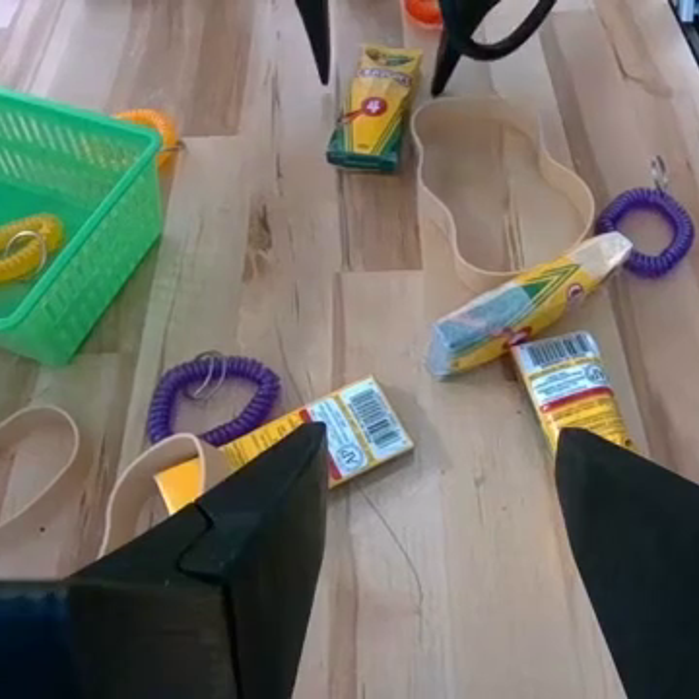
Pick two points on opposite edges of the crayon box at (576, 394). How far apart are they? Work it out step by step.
Real size: about 3.2 cm
Edges: (535, 409), (610, 382)
Size in the image = sqrt((610 - 535)^2 + (409 - 382)^2) = 80 px
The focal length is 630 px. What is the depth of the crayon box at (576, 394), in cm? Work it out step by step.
Depth = focal length * real size / size in the image = 630 * 3.2 / 80 = 25.2 cm
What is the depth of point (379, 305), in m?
0.300
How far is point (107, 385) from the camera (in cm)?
28.0
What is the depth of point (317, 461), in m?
0.091
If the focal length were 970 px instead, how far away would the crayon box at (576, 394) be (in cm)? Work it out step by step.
Depth = focal length * real size / size in the image = 970 * 3.2 / 80 = 38.8 cm
